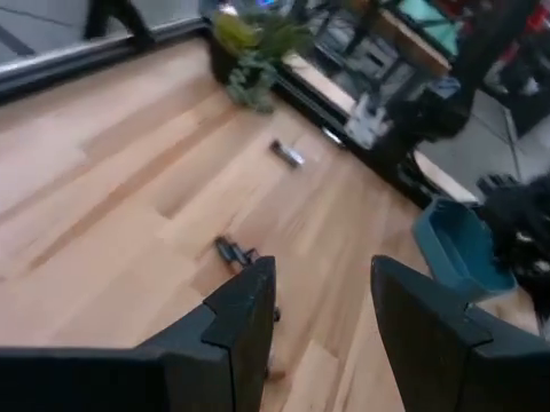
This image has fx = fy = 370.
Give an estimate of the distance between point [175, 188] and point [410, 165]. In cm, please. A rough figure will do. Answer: 42 centimetres
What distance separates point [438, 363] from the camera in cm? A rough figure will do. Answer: 7 centimetres
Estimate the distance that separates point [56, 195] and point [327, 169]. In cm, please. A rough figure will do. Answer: 35 centimetres
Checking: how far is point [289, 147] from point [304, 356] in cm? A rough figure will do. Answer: 30 centimetres
